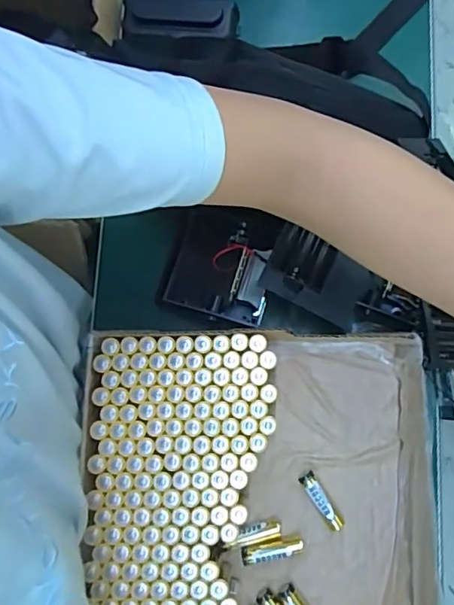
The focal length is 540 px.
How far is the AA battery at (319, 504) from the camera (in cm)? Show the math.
Edge pixels: (304, 474), (339, 530)
Actual span: about 5.3 cm
Apparent span = sqrt((339 - 304)^2 + (530 - 474)^2) = 66 px
Depth = focal length * actual span / apparent span = 540 * 5.3 / 66 = 43.4 cm
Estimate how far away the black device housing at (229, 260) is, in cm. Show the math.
Edge pixels: (244, 209), (212, 317)
Actual span: about 9.5 cm
Apparent span = sqrt((244 - 212)^2 + (317 - 209)^2) = 113 px
Depth = focal length * actual span / apparent span = 540 * 9.5 / 113 = 45.4 cm
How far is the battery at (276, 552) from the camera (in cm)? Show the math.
Edge pixels: (241, 557), (304, 542)
Actual span: about 5.1 cm
Apparent span = sqrt((304 - 241)^2 + (557 - 542)^2) = 65 px
Depth = focal length * actual span / apparent span = 540 * 5.1 / 65 = 42.4 cm
